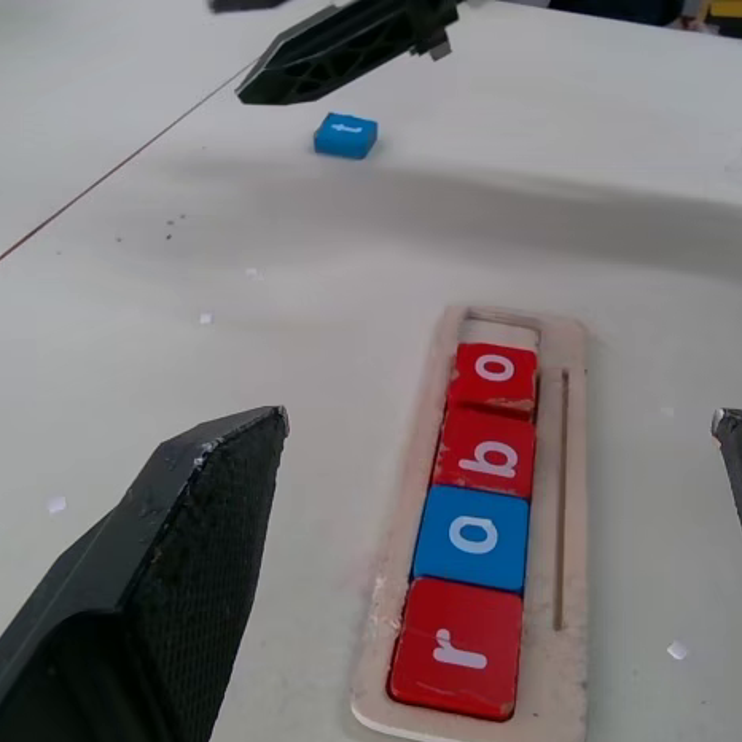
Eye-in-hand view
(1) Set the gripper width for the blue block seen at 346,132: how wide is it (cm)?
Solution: Around 3.3 cm.
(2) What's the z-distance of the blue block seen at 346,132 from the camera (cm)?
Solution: Around 35.5 cm.
